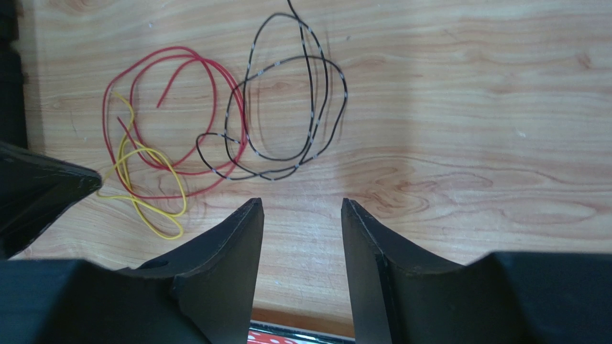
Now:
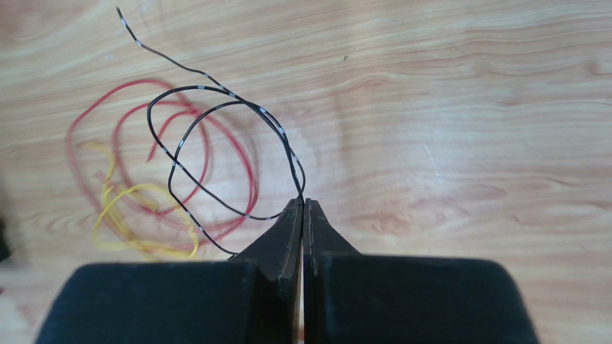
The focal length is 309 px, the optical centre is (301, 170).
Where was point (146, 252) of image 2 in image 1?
[144, 208]
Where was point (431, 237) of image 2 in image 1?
[414, 224]
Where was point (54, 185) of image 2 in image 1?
[82, 135]
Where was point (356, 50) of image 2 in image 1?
[359, 31]
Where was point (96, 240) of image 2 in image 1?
[104, 191]
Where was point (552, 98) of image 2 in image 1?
[544, 89]
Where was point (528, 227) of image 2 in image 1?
[515, 224]
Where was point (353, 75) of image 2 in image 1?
[353, 54]
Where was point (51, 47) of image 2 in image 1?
[109, 15]
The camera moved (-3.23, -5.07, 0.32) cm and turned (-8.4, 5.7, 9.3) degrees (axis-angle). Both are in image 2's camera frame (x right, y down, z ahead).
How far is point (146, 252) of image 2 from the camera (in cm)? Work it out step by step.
Same point in image 1: (144, 208)
Lens distortion: small
Corrected for the turn = (144, 208) rotated by (8.4, -5.7, -9.3) degrees = (111, 192)
Disparity in y = 192 - 252 = -60 px
Pixels from centre = 192 - 170 = 22 px
Depth = (focal length × move down - pixels from centre × move ahead) / disparity = (309 × (-5.07) - 22 × 0.32) / (-60) = (-1566.63 - 7.04) / (-60) = -1573.67 / (-60) = 26.2 cm
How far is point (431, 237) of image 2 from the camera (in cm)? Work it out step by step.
Same point in image 1: (414, 224)
Lens distortion: small
Corrected for the turn = (414, 224) rotated by (8.4, -5.7, -9.3) degrees = (383, 162)
Disparity in y = 162 - 237 = -75 px
Pixels from centre = 162 - 170 = -8 px
Depth = (focal length × move down - pixels from centre × move ahead) / disparity = (309 × (-5.07) - (-8) × 0.32) / (-75) = (-1566.63 - (-2.56)) / (-75) = -1564.07 / (-75) = 20.9 cm
